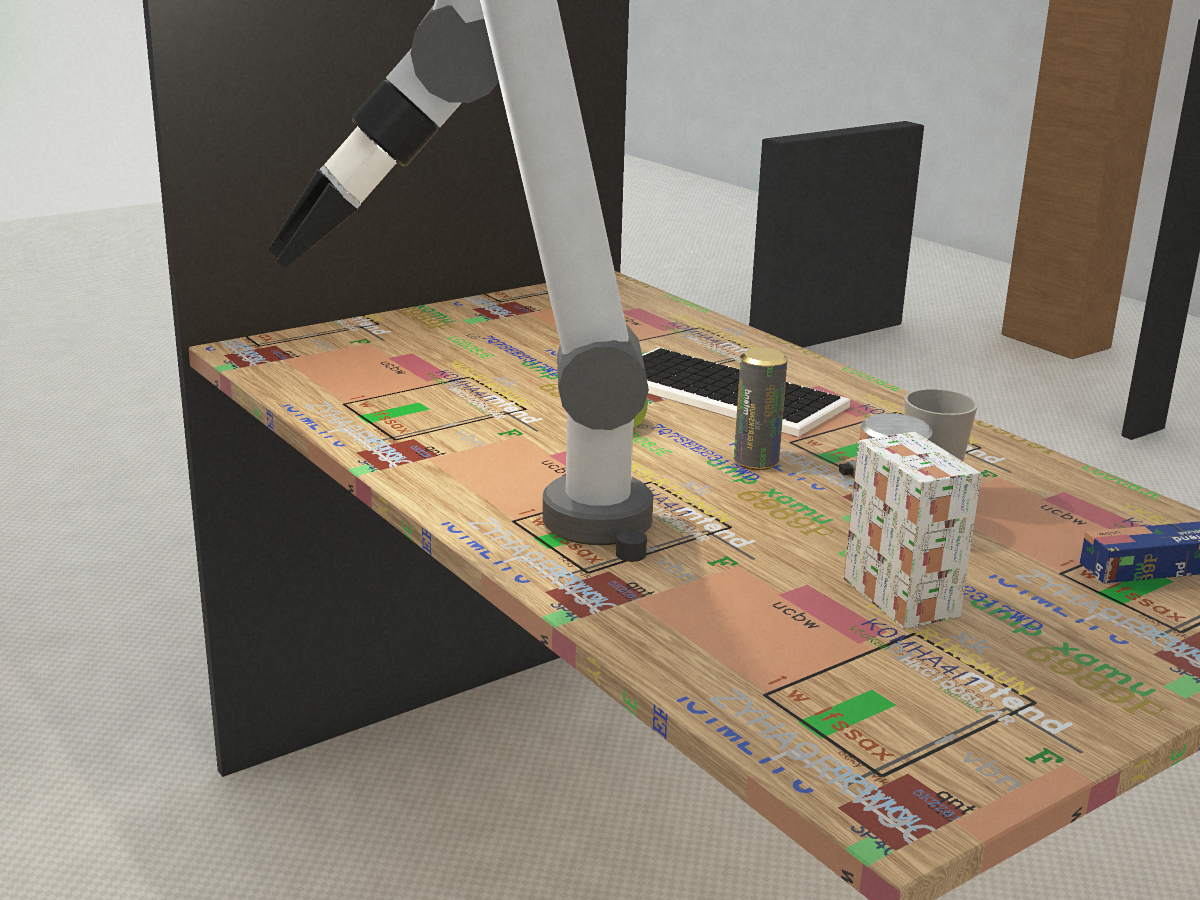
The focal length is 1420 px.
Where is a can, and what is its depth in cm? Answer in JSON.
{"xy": [760, 408], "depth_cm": 161.0}
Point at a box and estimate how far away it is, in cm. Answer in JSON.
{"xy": [911, 528], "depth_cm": 128.5}
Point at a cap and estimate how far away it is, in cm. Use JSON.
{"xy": [631, 545], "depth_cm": 142.1}
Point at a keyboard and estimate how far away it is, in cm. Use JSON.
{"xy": [722, 386], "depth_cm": 184.5}
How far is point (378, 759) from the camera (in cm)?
231.5
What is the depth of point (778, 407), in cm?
161.7
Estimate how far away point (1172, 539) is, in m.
1.423
